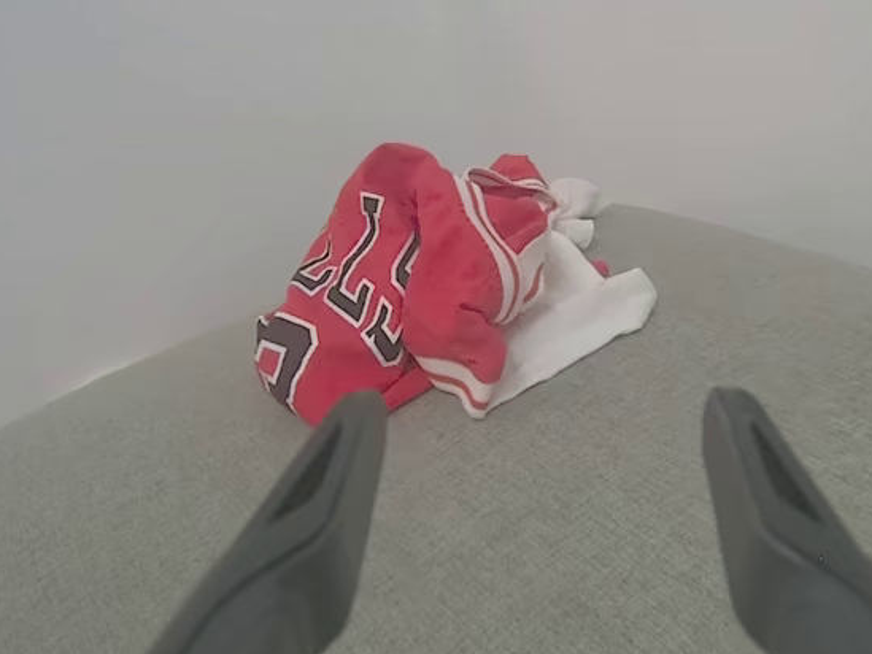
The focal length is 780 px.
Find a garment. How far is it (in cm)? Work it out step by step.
Position in the image: (431, 264)
Edge pixels: (447, 171), (456, 396)
Size in the image = √((456 − 447)² + (396 − 171)²) = 225 px
True size ≈ 10.9 cm
Distance = focal length × true size ÷ size in the image = 780 × 10.9 ÷ 225 = 37.8 cm
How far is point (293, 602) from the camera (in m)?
0.078
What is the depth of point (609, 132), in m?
0.768
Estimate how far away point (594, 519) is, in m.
0.285
